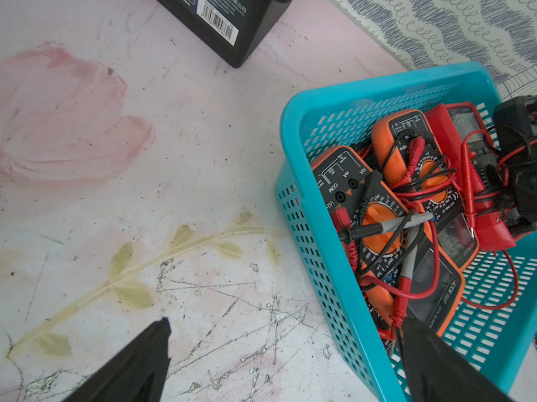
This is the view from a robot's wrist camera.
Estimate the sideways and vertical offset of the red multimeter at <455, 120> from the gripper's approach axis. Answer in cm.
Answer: The gripper should go 20.8 cm right and 3.1 cm up.
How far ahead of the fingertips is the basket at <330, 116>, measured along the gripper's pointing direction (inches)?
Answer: About 5.5 in.
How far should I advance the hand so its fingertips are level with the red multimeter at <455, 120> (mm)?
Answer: Looks like 243 mm.
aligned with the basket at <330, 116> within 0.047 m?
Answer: no
